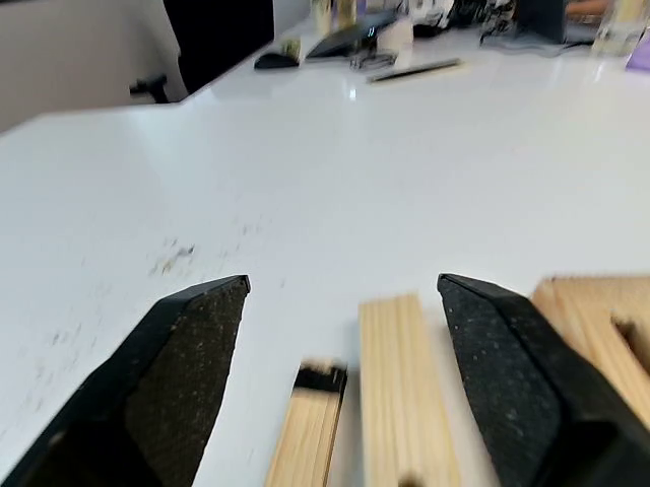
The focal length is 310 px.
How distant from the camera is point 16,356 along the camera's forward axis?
0.192m

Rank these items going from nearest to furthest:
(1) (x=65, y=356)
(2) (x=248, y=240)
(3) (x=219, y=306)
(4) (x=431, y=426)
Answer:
(3) (x=219, y=306)
(4) (x=431, y=426)
(1) (x=65, y=356)
(2) (x=248, y=240)

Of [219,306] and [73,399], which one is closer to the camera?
[73,399]

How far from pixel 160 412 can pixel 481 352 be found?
0.224 ft

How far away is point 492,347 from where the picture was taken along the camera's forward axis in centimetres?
6.7

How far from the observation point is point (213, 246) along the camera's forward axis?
0.863 feet

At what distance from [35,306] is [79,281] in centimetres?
3.1

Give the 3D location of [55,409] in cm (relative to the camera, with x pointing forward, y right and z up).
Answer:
(16.6, -15.2, -8.0)

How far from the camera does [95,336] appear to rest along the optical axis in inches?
7.91

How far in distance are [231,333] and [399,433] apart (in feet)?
0.261

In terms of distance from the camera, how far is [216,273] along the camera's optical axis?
238mm

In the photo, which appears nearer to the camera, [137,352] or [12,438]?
[137,352]

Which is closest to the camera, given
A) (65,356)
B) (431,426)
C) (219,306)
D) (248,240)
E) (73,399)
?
(73,399)

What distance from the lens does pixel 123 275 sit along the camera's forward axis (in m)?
0.242

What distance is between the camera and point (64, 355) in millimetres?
191

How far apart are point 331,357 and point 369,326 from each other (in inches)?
1.20

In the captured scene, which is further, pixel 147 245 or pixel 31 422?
pixel 147 245

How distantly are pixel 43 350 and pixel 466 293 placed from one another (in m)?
0.251

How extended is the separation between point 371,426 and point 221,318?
3.17 inches

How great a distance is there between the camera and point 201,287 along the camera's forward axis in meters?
0.080

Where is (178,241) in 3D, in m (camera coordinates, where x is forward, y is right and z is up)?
(0.270, -0.137, 0.018)

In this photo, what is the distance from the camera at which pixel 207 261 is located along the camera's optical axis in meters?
0.250

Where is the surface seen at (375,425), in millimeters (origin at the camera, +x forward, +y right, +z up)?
(125, 17, -66)
